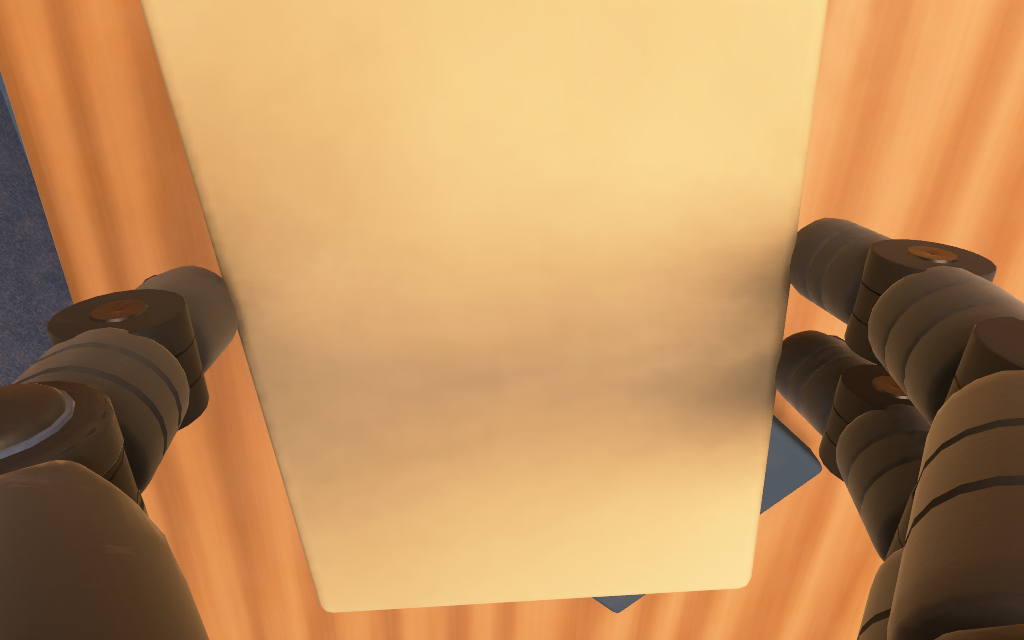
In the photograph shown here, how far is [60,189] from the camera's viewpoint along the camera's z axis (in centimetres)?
32.9

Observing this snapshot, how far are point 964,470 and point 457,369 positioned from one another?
0.363 feet

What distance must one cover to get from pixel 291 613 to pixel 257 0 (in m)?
0.47

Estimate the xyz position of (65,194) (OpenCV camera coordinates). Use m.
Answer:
(-0.244, -0.069, 0.331)

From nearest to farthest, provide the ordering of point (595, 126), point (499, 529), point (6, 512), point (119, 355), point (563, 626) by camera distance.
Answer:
point (6, 512) → point (119, 355) → point (595, 126) → point (499, 529) → point (563, 626)

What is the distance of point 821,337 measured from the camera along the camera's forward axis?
15.4cm

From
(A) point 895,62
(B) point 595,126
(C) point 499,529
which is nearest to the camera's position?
(B) point 595,126

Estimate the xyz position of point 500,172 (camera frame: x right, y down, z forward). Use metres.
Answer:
(-0.003, -0.033, 0.135)

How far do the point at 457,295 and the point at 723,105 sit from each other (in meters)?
0.07

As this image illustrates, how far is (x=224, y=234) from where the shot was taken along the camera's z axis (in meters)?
0.14

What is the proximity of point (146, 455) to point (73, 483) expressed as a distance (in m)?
0.03

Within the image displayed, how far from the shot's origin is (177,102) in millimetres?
128

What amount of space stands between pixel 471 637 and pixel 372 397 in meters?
0.40

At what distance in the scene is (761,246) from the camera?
0.14m

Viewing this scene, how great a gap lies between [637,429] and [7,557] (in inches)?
5.26

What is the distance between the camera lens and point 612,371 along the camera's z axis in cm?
15.7

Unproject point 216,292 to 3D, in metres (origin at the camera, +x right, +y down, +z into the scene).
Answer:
(-0.070, -0.007, 0.144)

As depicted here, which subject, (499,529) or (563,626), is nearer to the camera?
(499,529)

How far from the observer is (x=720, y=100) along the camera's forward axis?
0.13 meters

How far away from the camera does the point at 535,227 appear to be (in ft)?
0.46

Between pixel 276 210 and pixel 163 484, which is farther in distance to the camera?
pixel 163 484

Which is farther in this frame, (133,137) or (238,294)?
(133,137)

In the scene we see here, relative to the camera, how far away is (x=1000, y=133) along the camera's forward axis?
0.31m
